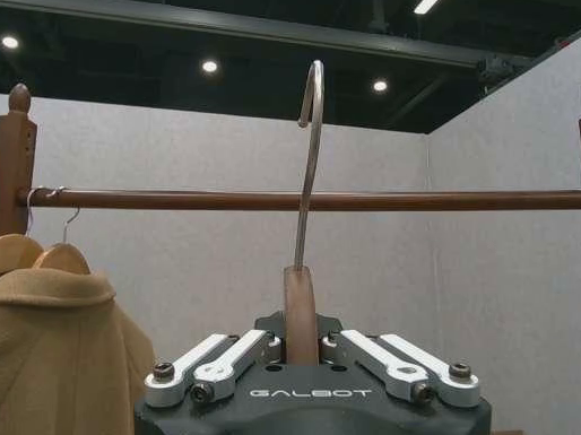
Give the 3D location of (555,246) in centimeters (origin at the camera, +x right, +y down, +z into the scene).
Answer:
(91.7, 10.3, 155.4)

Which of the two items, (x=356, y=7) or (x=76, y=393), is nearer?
(x=76, y=393)

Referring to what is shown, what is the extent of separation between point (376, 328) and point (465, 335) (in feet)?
1.355

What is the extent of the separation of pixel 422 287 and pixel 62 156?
1.923 m

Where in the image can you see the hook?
[312, 154]

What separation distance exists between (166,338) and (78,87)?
458.8 centimetres

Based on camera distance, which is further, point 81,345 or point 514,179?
point 514,179

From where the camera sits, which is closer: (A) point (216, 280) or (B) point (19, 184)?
(B) point (19, 184)

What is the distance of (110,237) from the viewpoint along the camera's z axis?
6.713ft

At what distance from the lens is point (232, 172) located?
224.1cm

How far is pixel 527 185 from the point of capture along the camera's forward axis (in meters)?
1.716

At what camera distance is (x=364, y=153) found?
2.440 meters

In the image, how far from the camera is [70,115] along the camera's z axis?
210.8 cm

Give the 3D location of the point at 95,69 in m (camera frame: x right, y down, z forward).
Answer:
(-2.465, -1.873, 5.500)

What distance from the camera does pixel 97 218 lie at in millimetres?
1994

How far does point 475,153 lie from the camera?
2.110 meters

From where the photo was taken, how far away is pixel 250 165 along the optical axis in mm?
2269

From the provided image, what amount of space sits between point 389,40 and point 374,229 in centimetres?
267.2
